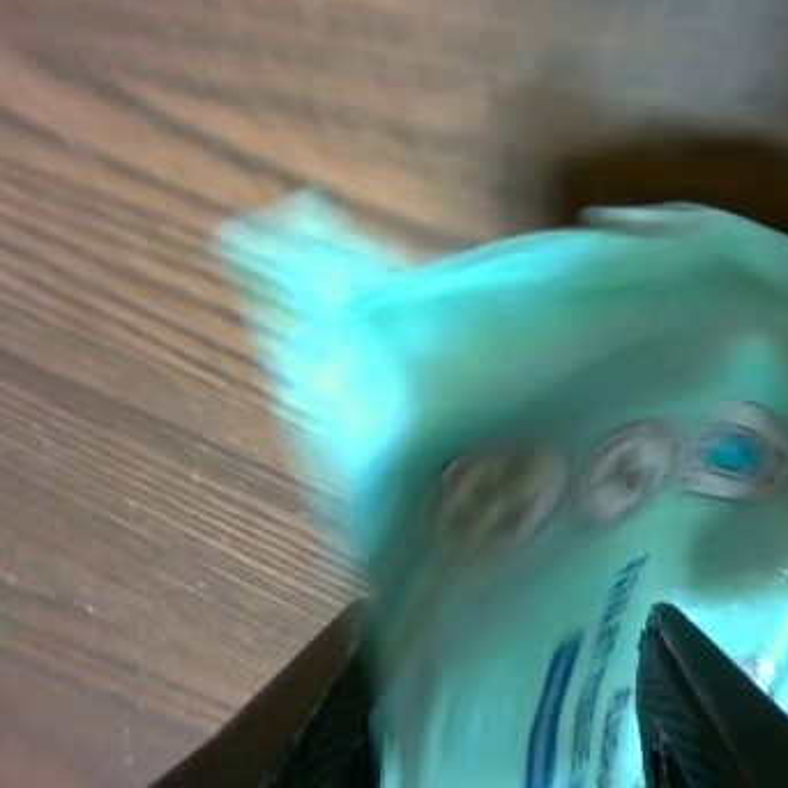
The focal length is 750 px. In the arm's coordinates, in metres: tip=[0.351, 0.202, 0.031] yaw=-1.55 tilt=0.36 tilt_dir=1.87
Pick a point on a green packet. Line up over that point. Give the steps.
Green packet: at (620, 408)
Going straight down, the gripper lands at: (528, 598)
Error right in the image ≈ 0.007 m
Error up in the image ≈ 0.024 m
Image right, in the arm's axes = (cos(yaw), sin(yaw)) = (cos(-1.55), sin(-1.55)) = (0.021, -1.000)
Image up, in the arm's axes = (-sin(yaw), cos(yaw)) = (1.000, 0.021)
Move = error right × image right + error up × image up = 0.007 × (0.021, -1.000) + 0.024 × (1.000, 0.021) = (0.024, -0.006) m
Goal = tip + move = (0.351, 0.202) + (0.024, -0.006) = (0.375, 0.196) m
Distance to move = √(0.024² + (-0.006)²) = 0.025 m
Lined up before the move (within 0.02 m)? 0.025 ≥ 0.02, so no
